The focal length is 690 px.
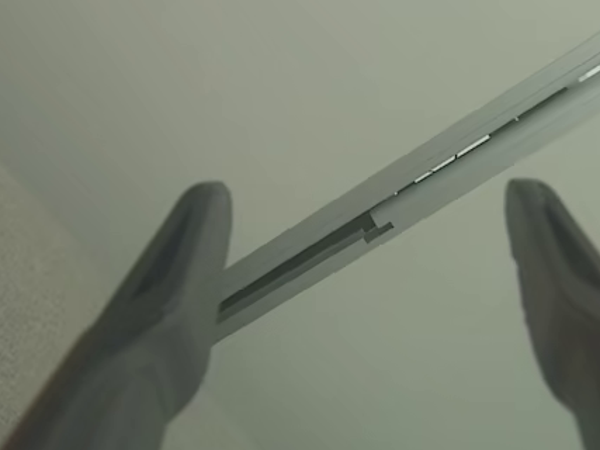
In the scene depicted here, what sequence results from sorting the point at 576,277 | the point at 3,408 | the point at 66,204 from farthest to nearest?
the point at 66,204, the point at 3,408, the point at 576,277

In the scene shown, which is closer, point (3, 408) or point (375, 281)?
point (3, 408)

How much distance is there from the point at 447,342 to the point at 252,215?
0.875 ft

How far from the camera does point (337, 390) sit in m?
0.808

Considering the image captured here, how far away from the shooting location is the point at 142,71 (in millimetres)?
667

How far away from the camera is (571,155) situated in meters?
0.695

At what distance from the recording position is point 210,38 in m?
0.655

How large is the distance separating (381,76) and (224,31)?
157 mm

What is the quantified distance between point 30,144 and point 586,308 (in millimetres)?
689

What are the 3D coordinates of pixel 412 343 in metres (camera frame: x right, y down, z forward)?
(0.128, 0.133, 0.786)

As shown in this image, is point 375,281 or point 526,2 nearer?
point 526,2

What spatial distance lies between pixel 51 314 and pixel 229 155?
34.5 cm

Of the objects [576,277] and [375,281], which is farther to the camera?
[375,281]

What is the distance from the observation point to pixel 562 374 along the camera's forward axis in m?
0.081

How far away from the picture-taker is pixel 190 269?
91 millimetres

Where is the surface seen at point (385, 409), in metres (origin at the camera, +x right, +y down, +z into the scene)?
(0.101, 0.213, 0.817)

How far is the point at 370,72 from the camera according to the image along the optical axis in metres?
0.664

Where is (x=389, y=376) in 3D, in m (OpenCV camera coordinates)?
(0.104, 0.171, 0.801)

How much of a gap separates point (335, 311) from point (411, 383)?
0.128 metres

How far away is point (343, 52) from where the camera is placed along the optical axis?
65.8cm

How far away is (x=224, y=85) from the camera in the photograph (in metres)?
0.671

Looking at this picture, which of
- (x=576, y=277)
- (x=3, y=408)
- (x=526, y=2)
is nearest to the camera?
(x=576, y=277)

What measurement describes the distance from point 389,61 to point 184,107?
20.5 cm
